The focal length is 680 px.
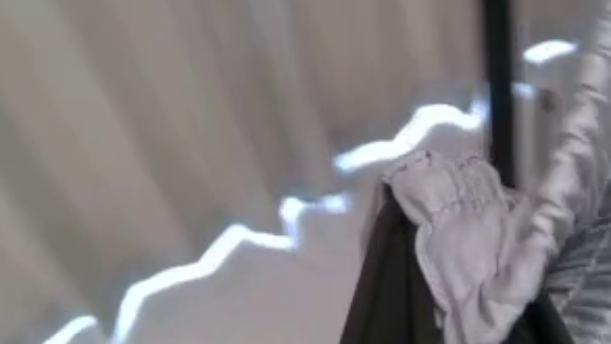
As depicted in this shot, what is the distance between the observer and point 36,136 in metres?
1.290

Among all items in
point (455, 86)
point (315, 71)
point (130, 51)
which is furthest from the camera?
point (455, 86)

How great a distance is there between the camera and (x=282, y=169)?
157.5cm

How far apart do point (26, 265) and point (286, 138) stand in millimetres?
593

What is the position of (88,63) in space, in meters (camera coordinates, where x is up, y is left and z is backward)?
(0.190, 0.381, -1.271)

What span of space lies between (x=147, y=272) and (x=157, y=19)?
0.566 meters

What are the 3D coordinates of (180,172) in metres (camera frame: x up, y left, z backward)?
(-0.003, 0.258, -1.469)

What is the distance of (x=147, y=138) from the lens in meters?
1.390

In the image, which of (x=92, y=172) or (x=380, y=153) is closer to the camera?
(x=92, y=172)

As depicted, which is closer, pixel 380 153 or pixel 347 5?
pixel 347 5

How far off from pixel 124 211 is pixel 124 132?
0.182m

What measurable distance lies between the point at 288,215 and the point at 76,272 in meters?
0.488

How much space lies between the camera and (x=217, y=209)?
1.572 m

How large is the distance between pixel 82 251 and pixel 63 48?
1.342ft

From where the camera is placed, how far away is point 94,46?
4.147 ft

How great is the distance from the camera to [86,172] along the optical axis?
1368 mm

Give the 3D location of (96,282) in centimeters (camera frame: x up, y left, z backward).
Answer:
(-23.2, 42.6, -143.7)

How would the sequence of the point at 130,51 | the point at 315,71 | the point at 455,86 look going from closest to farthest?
the point at 130,51 < the point at 315,71 < the point at 455,86

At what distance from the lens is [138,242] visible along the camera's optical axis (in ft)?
4.926

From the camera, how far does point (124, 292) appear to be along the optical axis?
1510 mm

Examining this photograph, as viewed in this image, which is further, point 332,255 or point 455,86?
point 455,86

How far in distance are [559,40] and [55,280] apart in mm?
1470

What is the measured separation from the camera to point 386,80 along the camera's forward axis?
163.8cm
